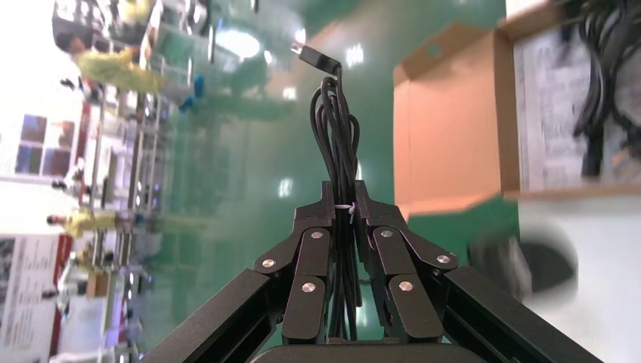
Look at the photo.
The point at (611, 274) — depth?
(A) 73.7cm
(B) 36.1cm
(B) 36.1cm
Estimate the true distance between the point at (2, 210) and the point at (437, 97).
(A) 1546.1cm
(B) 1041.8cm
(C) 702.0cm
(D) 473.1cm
(D) 473.1cm
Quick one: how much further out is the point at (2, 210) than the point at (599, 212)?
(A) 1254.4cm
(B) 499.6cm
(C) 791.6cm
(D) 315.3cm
(D) 315.3cm
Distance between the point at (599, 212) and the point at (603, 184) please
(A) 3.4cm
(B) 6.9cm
(A) 3.4cm
